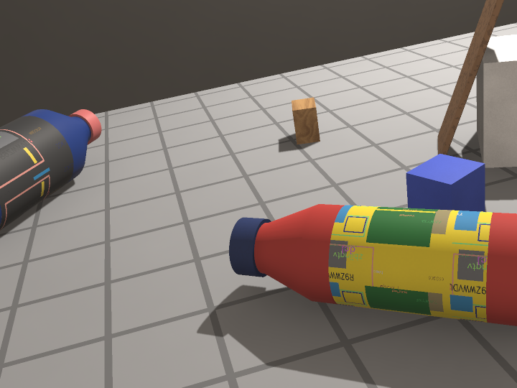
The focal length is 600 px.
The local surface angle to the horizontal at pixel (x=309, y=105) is 2°.
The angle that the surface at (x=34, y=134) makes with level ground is 42°.
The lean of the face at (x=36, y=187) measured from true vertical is 15°.
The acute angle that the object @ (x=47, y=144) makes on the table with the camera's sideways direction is 69°.
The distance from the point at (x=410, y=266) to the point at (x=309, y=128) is 259 mm.
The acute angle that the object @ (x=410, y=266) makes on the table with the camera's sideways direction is 24°.
